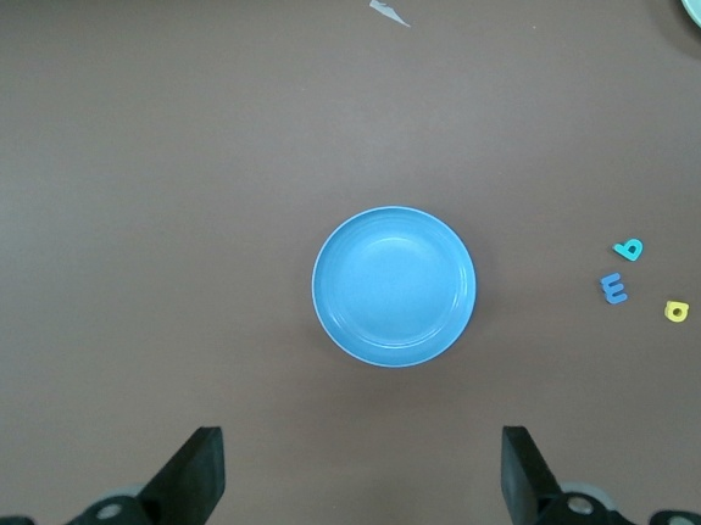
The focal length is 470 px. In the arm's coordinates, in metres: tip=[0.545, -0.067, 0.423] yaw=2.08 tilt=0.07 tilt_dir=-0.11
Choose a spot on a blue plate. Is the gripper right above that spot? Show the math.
Blue plate: pixel (394, 280)
Where the gripper would land: (399, 259)
Offset right in the image ≈ -0.007 m
Offset up in the image ≈ -0.026 m
Image right, in the arm's axes = (cos(yaw), sin(yaw)) = (cos(2.08), sin(2.08)) = (-0.487, 0.873)
Image up, in the arm's axes = (-sin(yaw), cos(yaw)) = (-0.873, -0.487)
Move = offset right × image right + offset up × image up = -0.007 × (-0.487, 0.873) + (-0.026) × (-0.873, -0.487) = (0.026, 0.007) m
New position = tip + move = (0.545, -0.067) + (0.026, 0.007) = (0.571, -0.060) m
Distance to move = √(0.026² + 0.007²) = 0.027 m
Lined up (within 0.02 m)? 0.027 ≥ 0.02, so no
